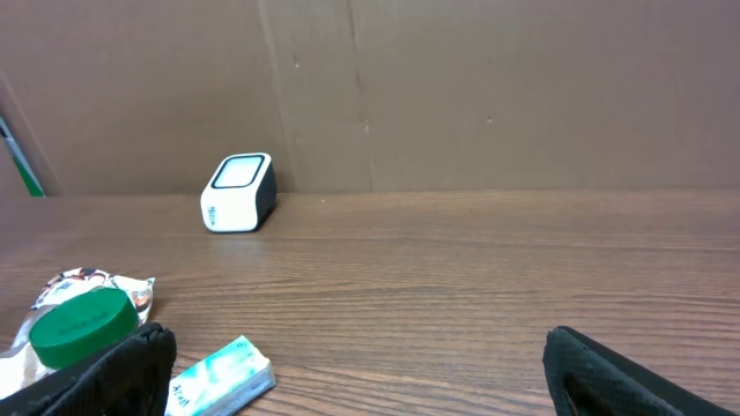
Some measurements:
> Determine whether the green-lidded jar at (94, 319) is within 50 cm of the end-effector fingertips.
yes
